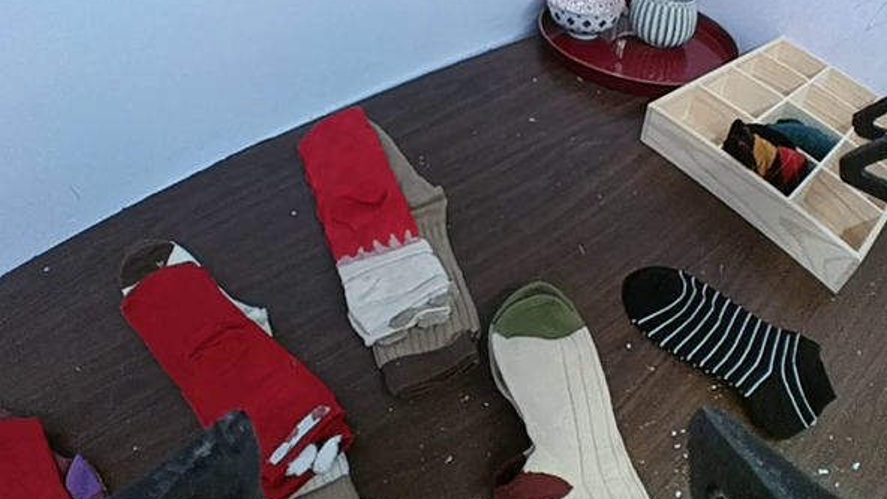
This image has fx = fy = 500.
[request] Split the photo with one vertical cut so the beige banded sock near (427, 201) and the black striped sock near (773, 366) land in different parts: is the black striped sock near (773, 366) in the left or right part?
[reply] Right
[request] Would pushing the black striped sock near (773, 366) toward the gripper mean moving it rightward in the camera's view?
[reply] No
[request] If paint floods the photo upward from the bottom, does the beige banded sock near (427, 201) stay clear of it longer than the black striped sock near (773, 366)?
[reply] Yes
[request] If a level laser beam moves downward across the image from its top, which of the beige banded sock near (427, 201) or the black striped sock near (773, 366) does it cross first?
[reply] The beige banded sock
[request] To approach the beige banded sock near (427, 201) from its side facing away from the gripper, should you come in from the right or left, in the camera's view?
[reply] Left
